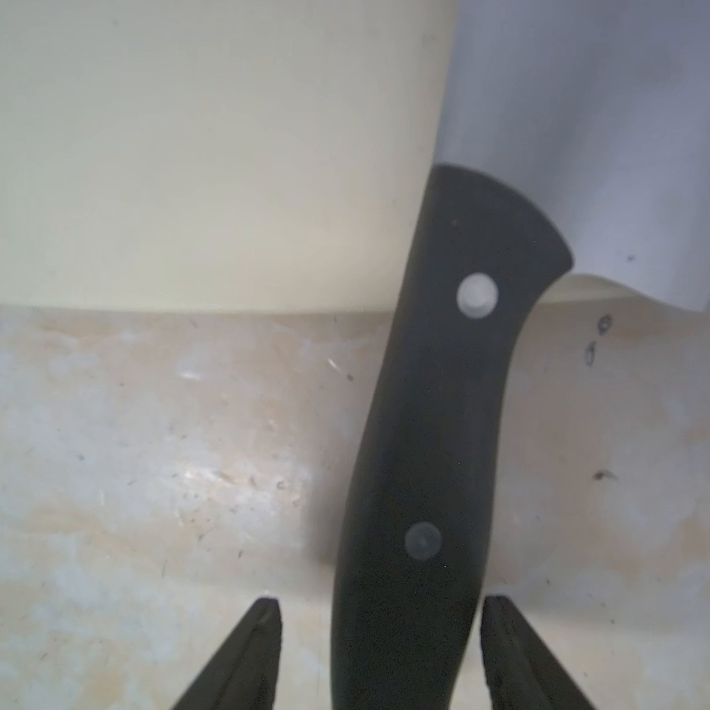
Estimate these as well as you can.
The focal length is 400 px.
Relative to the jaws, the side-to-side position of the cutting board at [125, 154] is 57 mm left.
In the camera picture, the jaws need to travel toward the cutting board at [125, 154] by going up.
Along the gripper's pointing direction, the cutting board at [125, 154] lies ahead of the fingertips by 34 mm.
